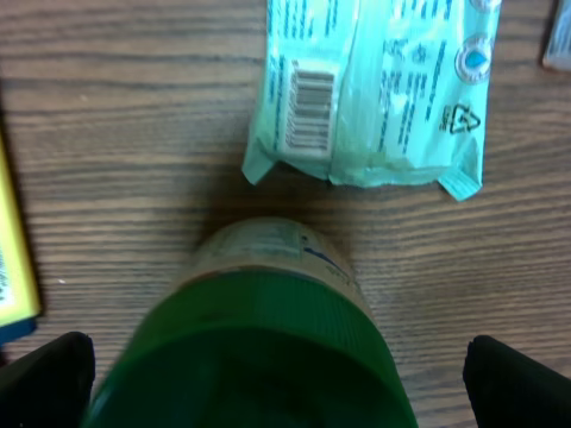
Operator: Estimate the camera's range to the spot at column 428, row 359. Answer in centimeters. No need to be exact. Answer in JSON.
Robot: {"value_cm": 16}
Operator: Estimate the camera's range to the spot at column 91, row 157. Answer in centimeters. No need to be exact. Answer in JSON.
Robot: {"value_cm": 14}
Operator: Estimate the camera's range to the spot at column 416, row 390. Answer in centimeters. No need to be exact. Answer in JSON.
Robot: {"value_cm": 16}
